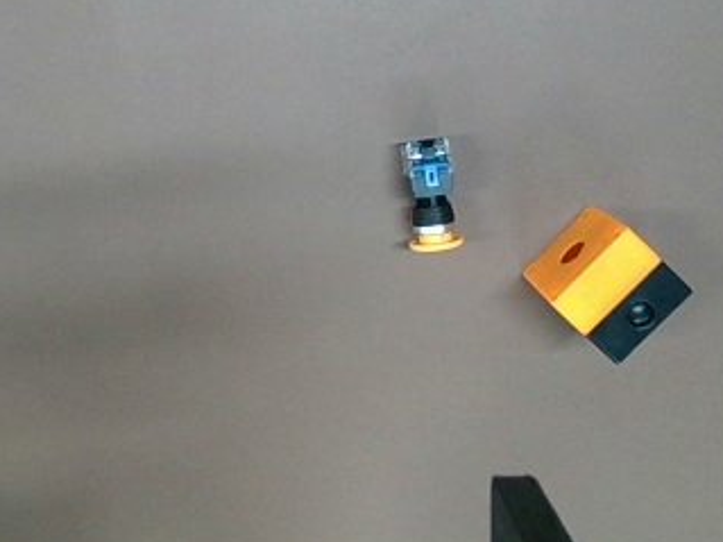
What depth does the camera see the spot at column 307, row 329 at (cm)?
66.2 centimetres
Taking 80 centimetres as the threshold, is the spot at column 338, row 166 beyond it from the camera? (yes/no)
No
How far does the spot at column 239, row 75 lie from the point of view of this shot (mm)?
604 millimetres
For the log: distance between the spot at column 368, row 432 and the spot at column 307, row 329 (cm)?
9.5 centimetres
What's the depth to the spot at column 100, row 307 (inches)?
25.3 inches
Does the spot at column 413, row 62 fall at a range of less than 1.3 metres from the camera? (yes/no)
Yes
